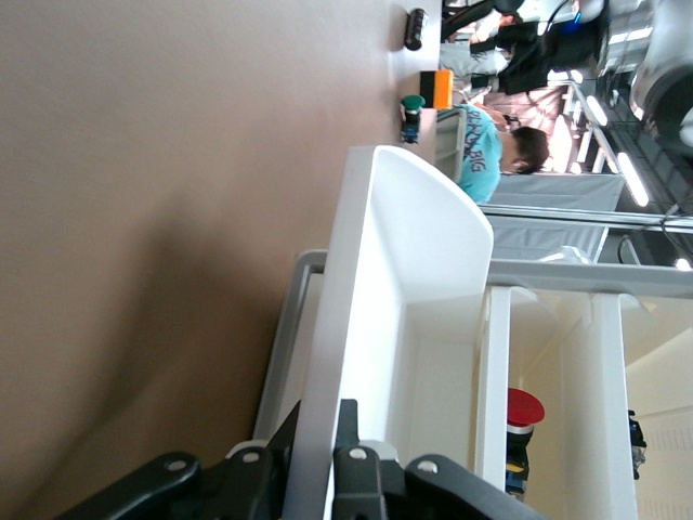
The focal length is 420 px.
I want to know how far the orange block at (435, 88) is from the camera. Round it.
88 cm
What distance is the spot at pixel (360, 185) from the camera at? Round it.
16 cm
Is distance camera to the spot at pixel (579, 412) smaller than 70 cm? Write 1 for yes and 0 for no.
1
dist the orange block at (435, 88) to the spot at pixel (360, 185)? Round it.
82 cm
